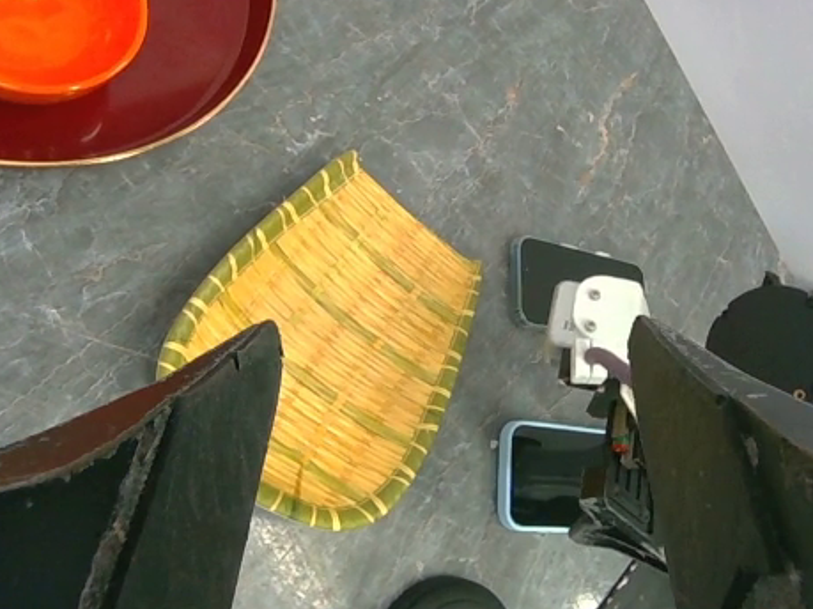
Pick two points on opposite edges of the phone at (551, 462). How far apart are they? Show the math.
True size ≈ 7.6 cm
Opposite edges: (548, 531), (553, 423)
Size in pixels = √((553 - 548)² + (531 - 423)²) = 108 px
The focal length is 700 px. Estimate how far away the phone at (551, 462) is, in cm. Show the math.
Distance = focal length × true size / size in pixels = 700 × 7.6 / 108 = 49.3 cm
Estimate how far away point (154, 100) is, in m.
0.414
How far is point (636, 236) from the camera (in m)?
0.652
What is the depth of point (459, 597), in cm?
43.6
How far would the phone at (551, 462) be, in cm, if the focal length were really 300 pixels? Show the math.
Distance = focal length × true size / size in pixels = 300 × 7.6 / 108 = 21.1 cm
